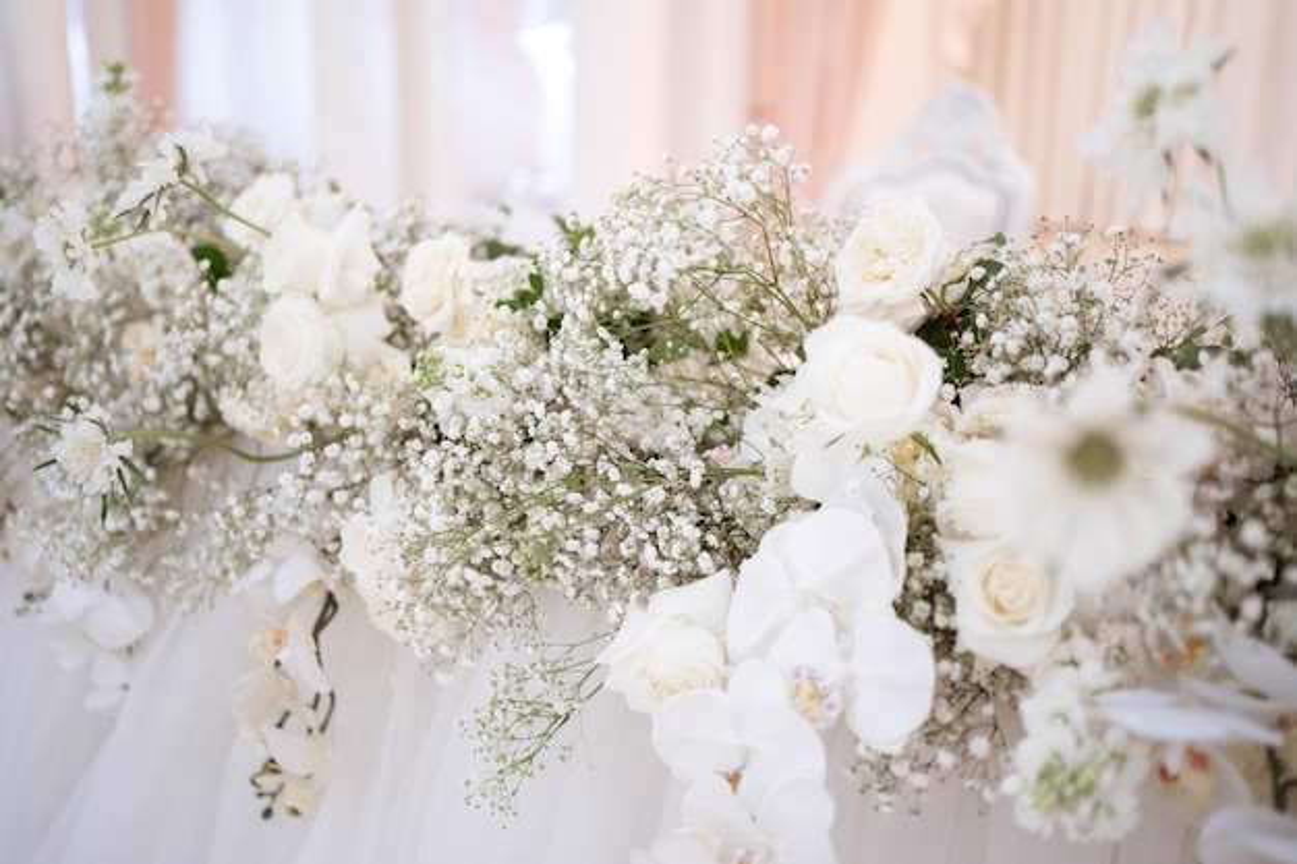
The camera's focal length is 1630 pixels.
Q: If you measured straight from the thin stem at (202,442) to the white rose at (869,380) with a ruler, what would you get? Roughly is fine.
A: It comes to 44cm.
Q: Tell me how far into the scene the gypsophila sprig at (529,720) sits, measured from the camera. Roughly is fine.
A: 83cm from the camera.
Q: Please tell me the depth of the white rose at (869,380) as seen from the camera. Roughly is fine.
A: 71cm, roughly.
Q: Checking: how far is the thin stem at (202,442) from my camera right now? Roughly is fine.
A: Somewhere near 96cm.
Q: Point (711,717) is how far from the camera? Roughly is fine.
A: 72cm.
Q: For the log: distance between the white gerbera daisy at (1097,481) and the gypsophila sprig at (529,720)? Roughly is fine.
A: Roughly 35cm in a straight line.
